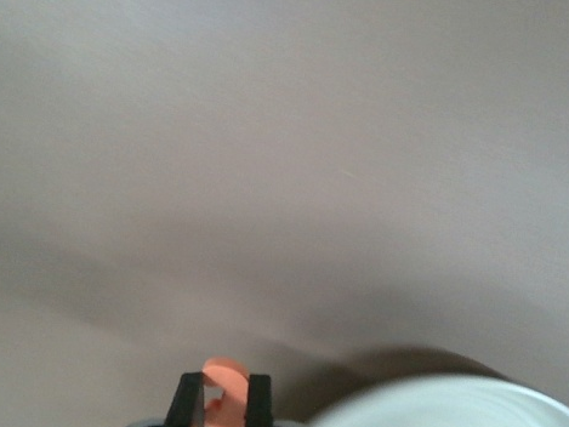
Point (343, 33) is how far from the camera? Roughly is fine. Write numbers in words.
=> Twenty-one centimetres
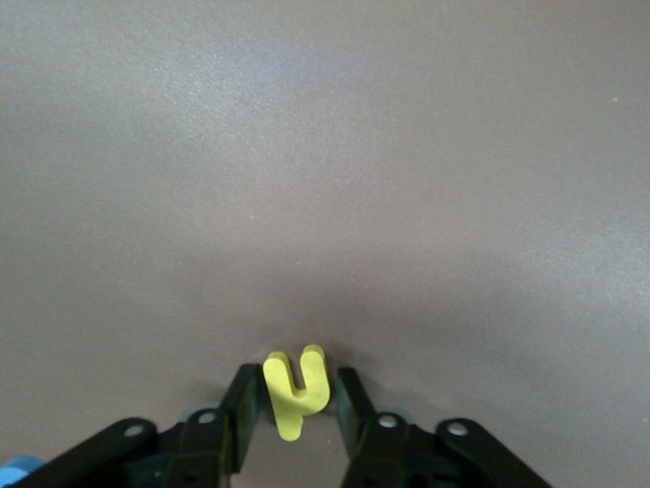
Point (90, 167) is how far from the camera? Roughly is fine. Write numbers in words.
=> Fifteen centimetres
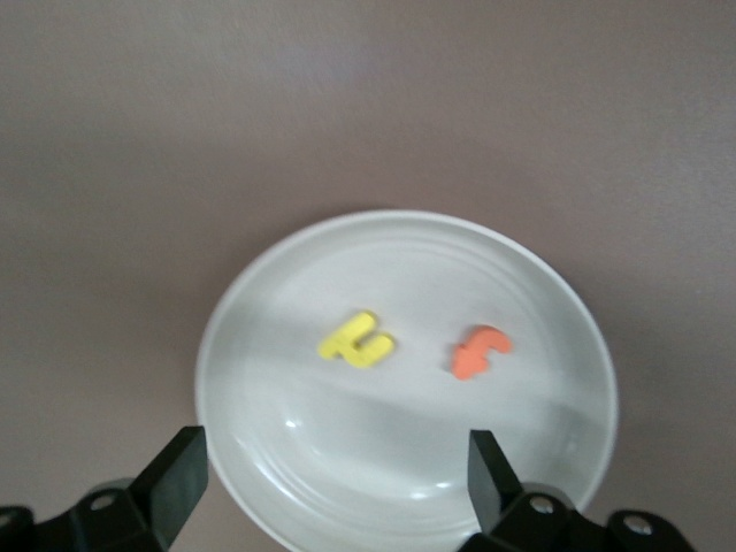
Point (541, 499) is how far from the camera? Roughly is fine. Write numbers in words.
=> Ten centimetres
